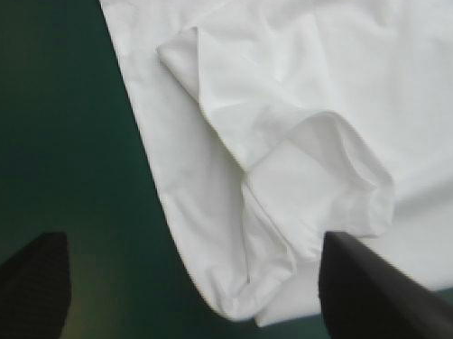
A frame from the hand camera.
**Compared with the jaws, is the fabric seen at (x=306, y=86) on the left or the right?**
Right, that's it.

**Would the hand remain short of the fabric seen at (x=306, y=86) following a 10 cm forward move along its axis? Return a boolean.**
true

